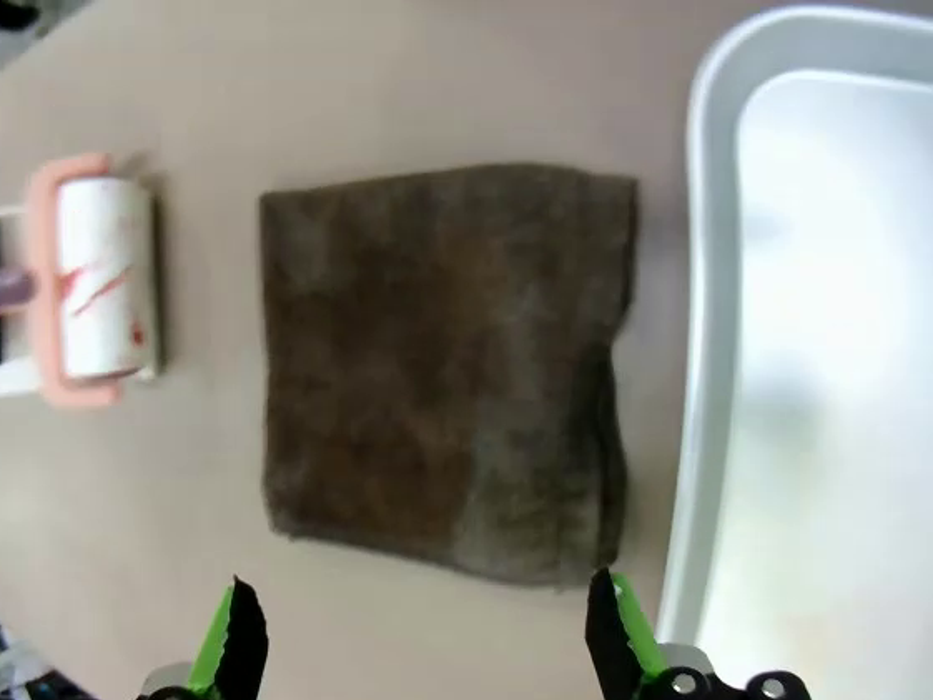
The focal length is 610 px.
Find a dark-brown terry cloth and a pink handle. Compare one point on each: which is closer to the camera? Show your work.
Dark-brown terry cloth: at (446, 306), depth ≈ 23.1 cm
Pink handle: at (62, 391), depth ≈ 30.1 cm
Depths: 23.1 < 30.1
Closer: dark-brown terry cloth
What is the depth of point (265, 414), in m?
0.296
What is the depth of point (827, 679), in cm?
18.9
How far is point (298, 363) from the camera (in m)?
0.277
